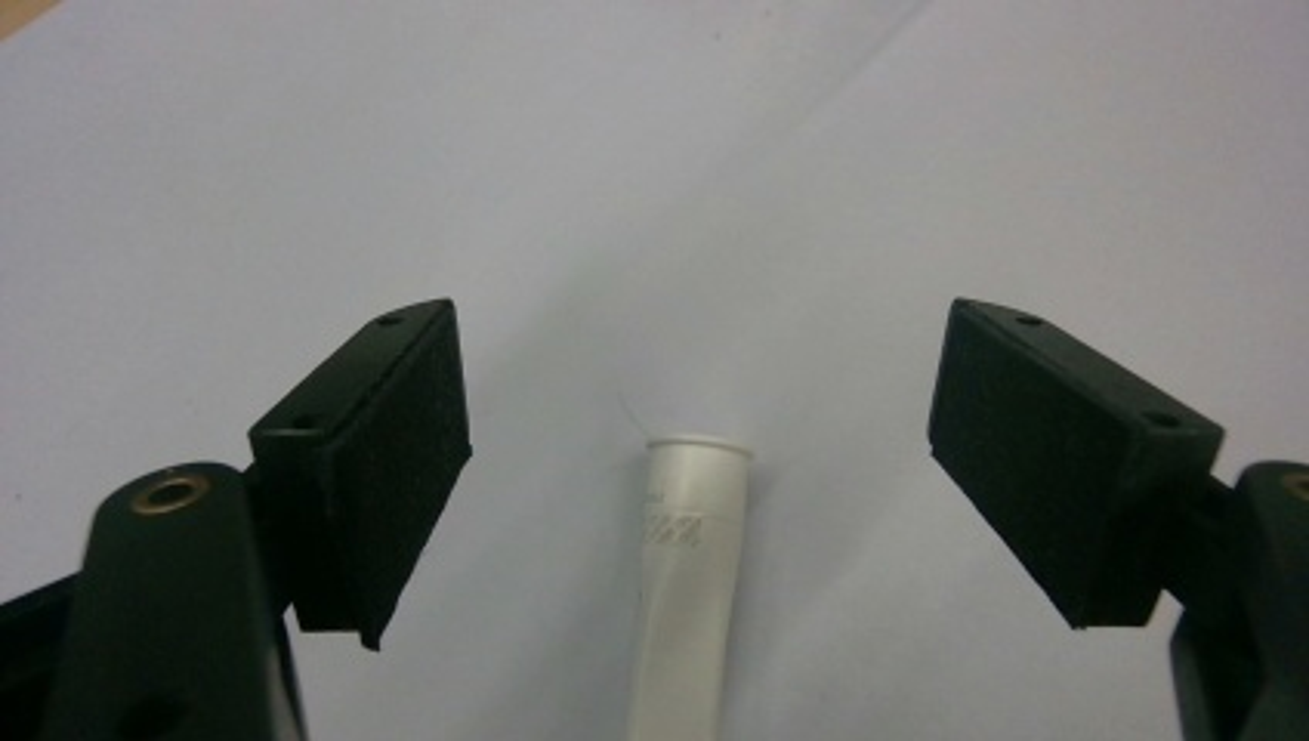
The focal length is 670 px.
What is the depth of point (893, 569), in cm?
16.8
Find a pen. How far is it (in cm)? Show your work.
Position in the image: (690, 588)
Endpoints: (640, 586), (732, 592)
Span in pixels = sqrt((732 - 640)^2 + (592 - 586)^2) = 92 px
Real span ≈ 2.1 cm
Depth = focal length * real span / span in pixels = 670 * 2.1 / 92 = 15.3 cm
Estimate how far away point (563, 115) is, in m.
0.228
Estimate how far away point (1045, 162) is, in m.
0.205
